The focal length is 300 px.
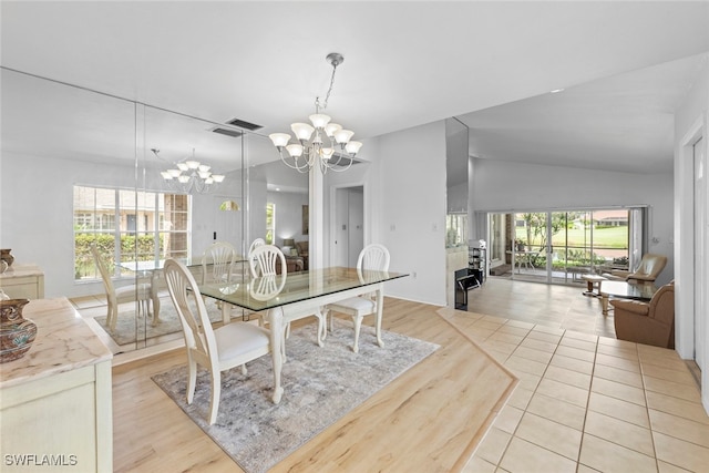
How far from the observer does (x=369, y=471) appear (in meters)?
1.51

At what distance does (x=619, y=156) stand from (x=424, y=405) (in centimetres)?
589

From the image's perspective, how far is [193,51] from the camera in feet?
6.79

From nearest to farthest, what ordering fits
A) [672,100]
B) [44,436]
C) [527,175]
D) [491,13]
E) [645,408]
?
1. [44,436]
2. [491,13]
3. [645,408]
4. [672,100]
5. [527,175]

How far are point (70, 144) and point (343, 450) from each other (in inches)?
129

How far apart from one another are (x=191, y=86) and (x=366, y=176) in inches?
132

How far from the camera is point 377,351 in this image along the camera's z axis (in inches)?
114

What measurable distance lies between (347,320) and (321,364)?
126cm

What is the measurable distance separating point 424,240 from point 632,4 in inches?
141

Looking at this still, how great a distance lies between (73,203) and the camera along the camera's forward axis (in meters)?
2.55

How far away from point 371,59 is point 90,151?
8.63ft

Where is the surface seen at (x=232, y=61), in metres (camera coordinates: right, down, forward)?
(-0.90, -1.29, 2.20)

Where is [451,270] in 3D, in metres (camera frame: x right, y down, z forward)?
(1.55, 0.55, 4.74)

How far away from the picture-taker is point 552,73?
2338 millimetres

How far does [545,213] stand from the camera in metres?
7.67

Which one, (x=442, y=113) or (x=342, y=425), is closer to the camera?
(x=342, y=425)

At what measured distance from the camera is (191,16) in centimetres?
172

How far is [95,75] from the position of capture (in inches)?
93.7

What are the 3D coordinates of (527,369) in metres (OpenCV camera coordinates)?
(1.51, 1.16, 2.59)

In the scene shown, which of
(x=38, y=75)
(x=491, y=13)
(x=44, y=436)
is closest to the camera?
(x=44, y=436)

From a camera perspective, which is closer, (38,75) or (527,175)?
(38,75)

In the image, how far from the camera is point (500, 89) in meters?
2.63

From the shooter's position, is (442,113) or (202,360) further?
(442,113)
